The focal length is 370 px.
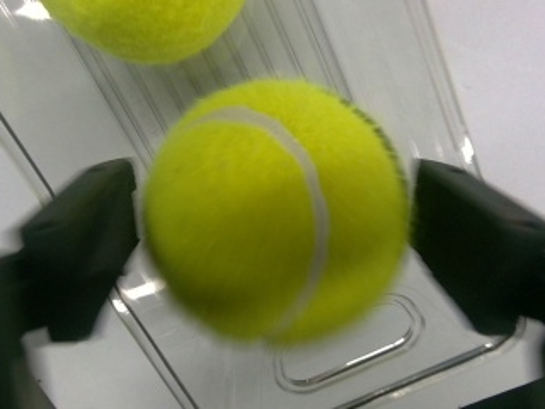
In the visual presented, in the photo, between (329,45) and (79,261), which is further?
(329,45)

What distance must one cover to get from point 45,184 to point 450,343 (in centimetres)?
21.4

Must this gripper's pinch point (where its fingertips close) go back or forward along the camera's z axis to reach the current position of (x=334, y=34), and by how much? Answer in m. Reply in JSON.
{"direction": "forward", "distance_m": 0.043}

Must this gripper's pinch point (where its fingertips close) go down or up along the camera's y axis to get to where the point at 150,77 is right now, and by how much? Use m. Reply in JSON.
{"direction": "up", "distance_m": 0.047}

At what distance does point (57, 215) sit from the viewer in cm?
7.1

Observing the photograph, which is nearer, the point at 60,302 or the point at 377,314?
the point at 60,302

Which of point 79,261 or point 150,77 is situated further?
point 150,77

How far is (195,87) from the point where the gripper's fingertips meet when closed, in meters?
0.069

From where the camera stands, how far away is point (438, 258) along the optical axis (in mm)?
92

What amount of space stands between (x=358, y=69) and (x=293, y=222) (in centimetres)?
10.5

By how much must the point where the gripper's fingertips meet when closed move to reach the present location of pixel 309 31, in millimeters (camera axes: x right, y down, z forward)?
(15, -65, 41)

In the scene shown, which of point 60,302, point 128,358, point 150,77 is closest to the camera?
point 60,302

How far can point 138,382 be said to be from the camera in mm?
189

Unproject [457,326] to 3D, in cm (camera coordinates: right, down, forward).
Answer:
(9.6, 6.3, 19.5)

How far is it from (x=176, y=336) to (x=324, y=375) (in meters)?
0.081

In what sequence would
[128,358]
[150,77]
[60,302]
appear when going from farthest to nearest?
[128,358], [150,77], [60,302]

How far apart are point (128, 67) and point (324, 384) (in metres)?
0.183

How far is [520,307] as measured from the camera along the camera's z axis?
0.248 feet

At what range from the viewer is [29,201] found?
15.8 cm

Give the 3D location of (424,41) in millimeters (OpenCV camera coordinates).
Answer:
(62, -67, 154)

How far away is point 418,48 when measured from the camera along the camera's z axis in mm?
155

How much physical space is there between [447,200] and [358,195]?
0.086 feet

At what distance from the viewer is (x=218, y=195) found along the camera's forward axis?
74 millimetres

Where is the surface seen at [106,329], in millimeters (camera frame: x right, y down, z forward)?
(-83, 62, 179)

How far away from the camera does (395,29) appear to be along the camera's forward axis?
152 millimetres

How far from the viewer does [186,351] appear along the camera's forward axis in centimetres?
18.7
